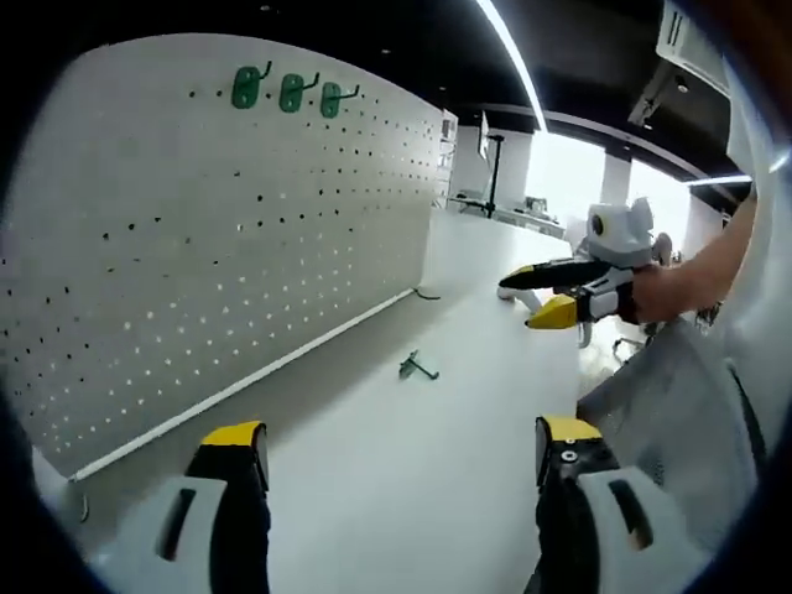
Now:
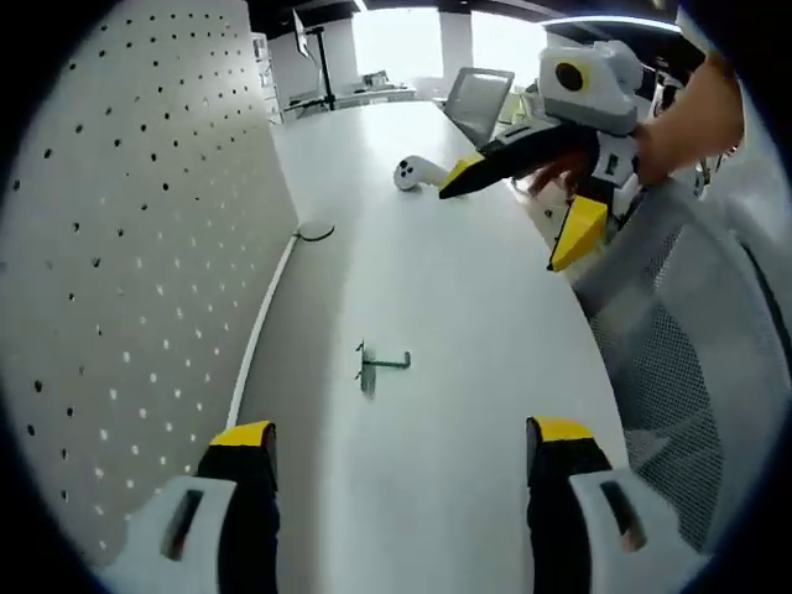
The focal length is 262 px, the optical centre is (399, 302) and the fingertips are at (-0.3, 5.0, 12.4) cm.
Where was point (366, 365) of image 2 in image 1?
[411, 362]
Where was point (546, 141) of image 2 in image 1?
[581, 270]
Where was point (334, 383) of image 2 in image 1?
[383, 364]
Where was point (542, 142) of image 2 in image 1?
[577, 270]
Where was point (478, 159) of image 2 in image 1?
[529, 269]
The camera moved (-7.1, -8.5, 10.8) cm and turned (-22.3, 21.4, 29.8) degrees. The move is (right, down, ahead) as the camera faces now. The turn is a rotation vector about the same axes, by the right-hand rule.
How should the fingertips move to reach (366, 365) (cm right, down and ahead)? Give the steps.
In image 1: (411, 362)
Lens distortion: small
With the camera's turn undone = (411, 362) rotated by (22.3, -21.4, -29.8) degrees = (317, 274)
Shift in y = 274 - 365 = -91 px
Pixels from centre = 274 - 302 = -28 px
Depth = (focal length × move down - pixels from centre × move ahead) / shift = (262 × (-8.5) - (-28) × 10.8) / (-91) = (-2227 - (-302.4)) / (-91) = -1924.6 / (-91) = 21.1 cm
Right of the camera ≈ -2.8 cm
Down from the camera ≈ 5.2 cm
Offset = (right, down, depth) - fingertips = (-2.8, 5.2, 21.1) - (-0.3, 5.0, 12.4) = (-2.5, 0.2, 8.7) cm
Between the fingers? no
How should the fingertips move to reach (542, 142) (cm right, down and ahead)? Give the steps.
In image 1: (577, 270)
Lens distortion: large, but it mostly cancels out here
With the camera's turn undone = (577, 270) rotated by (22.3, -21.4, -29.8) degrees = (415, 106)
Shift in x = 415 - 542 = -127 px
Pixels from centre = 415 - 399 = 16 px
Depth = (focal length × move right - pixels from centre × move ahead) / shift = (262 × (-7.1) - 16 × 10.8) / (-127) = (-1860.2 - 172.8) / (-127) = -2033 / (-127) = 16.0 cm
Right of the camera ≈ 11.6 cm
Down from the camera ≈ -12.9 cm
Offset = (right, down, depth) - fingertips = (11.6, -12.9, 16.0) - (-0.3, 5.0, 12.4) = (11.9, -17.9, 3.6) cm
Between the fingers? no
